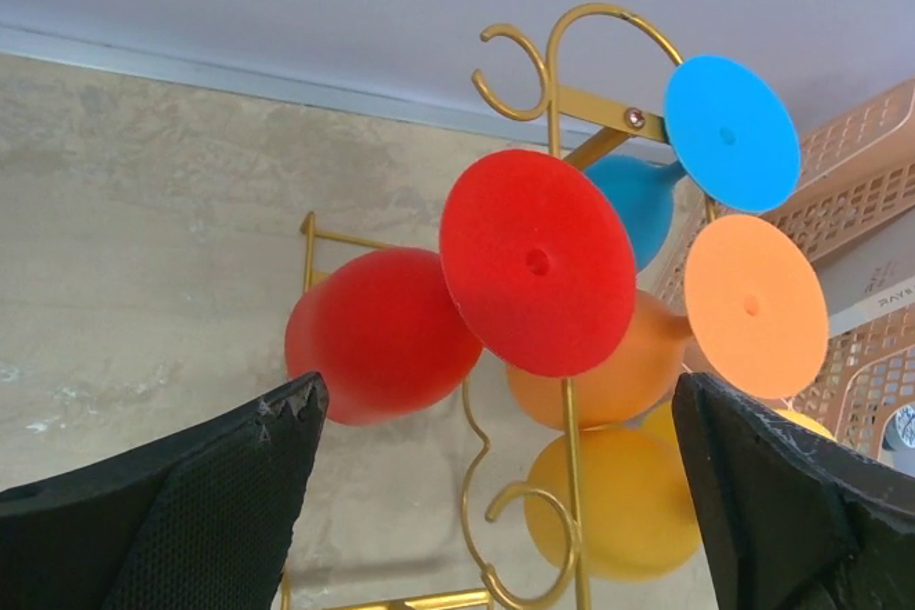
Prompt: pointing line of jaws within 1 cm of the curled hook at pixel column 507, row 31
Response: nope

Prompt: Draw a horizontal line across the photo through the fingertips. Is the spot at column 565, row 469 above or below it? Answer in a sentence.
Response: The spot at column 565, row 469 appears below the fingertips in the photo.

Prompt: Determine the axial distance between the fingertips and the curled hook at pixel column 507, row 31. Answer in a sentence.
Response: The approach depth from the fingertips to the curled hook at pixel column 507, row 31 is about 12.5 cm.

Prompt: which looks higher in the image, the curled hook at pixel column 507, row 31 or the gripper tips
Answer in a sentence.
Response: The curled hook at pixel column 507, row 31 is higher in the image.

